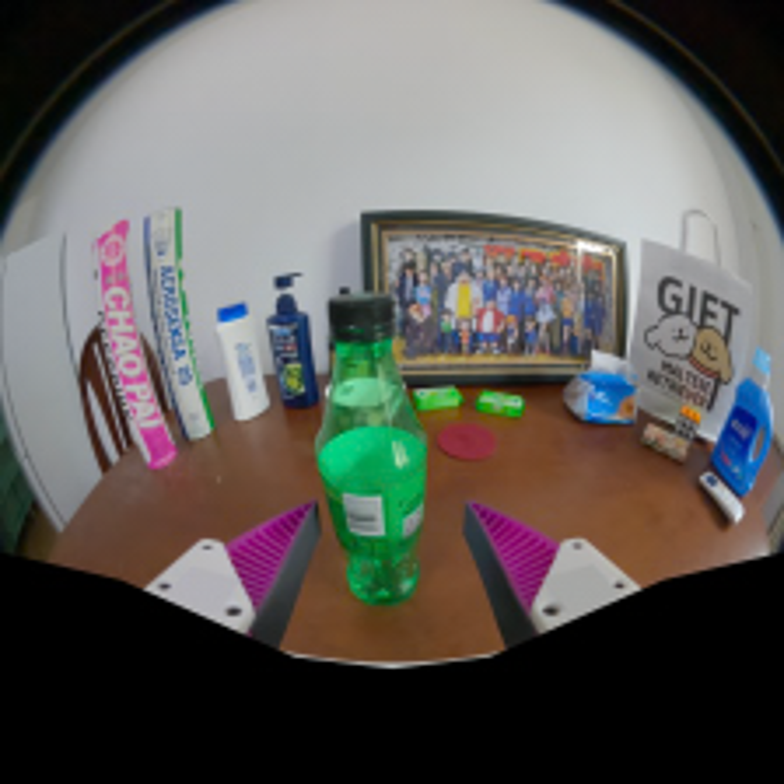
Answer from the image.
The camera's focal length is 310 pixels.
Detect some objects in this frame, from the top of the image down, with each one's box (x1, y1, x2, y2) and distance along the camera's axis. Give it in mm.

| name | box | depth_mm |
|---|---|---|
| white green long box | [144, 206, 214, 441] | 311 |
| framed group photo | [360, 210, 626, 385] | 576 |
| dark blue pump bottle | [266, 273, 318, 410] | 491 |
| green plastic bottle | [315, 294, 427, 606] | 149 |
| white bottle | [217, 304, 270, 420] | 462 |
| blue tissue pack | [564, 371, 637, 424] | 453 |
| small green packet | [413, 385, 462, 410] | 542 |
| small green packet | [476, 392, 525, 416] | 521 |
| red round coaster | [438, 424, 497, 462] | 446 |

